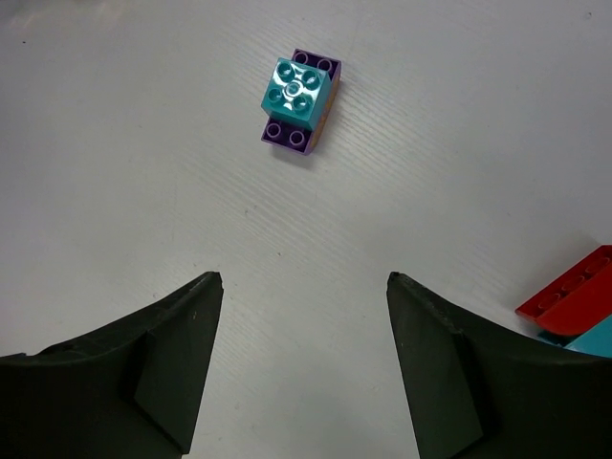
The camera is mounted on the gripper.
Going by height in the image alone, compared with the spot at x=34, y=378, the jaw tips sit higher.
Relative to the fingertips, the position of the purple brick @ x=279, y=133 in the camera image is higher.
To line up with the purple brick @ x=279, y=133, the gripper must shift left.
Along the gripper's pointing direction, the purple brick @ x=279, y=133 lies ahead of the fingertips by 11.6 centimetres.
